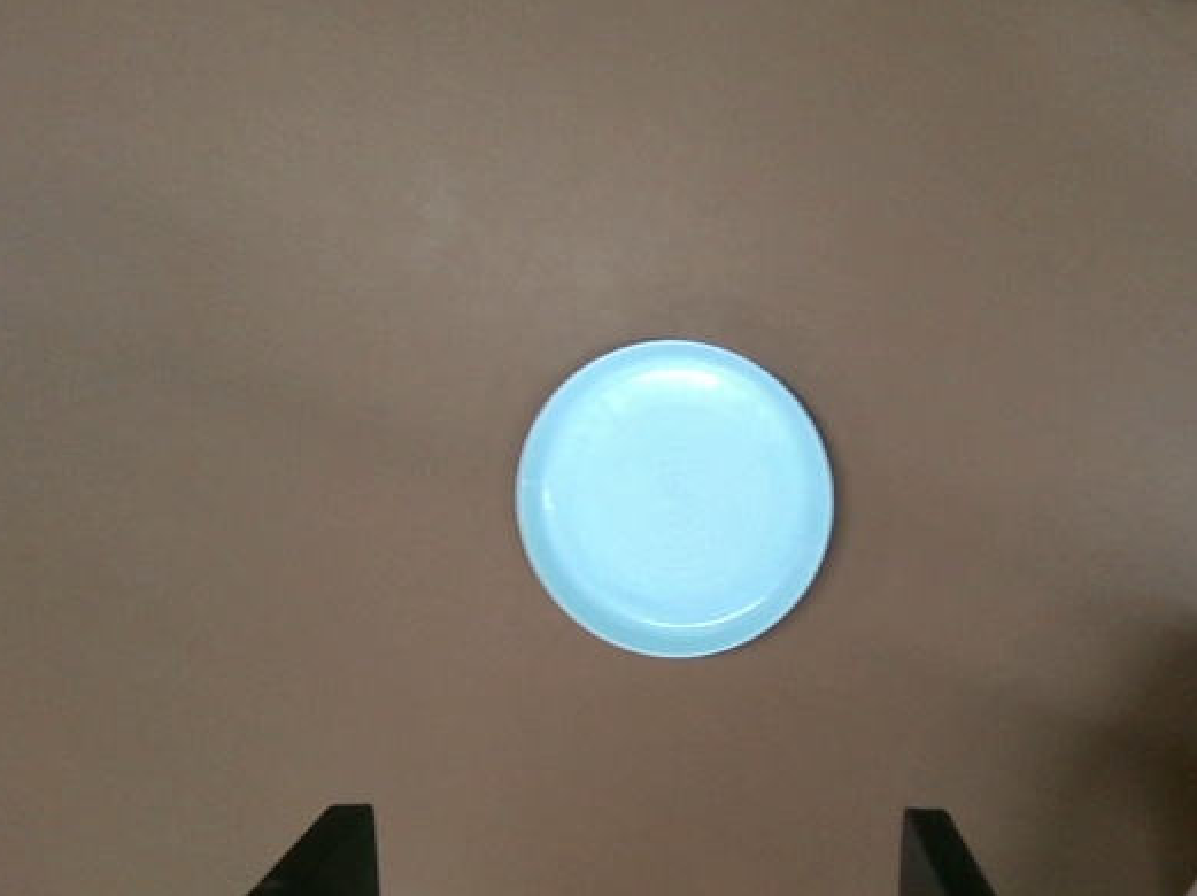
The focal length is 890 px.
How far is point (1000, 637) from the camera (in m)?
0.517
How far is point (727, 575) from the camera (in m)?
0.532
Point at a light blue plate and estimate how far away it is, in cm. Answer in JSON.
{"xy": [674, 467], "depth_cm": 52.7}
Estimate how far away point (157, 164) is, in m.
0.559
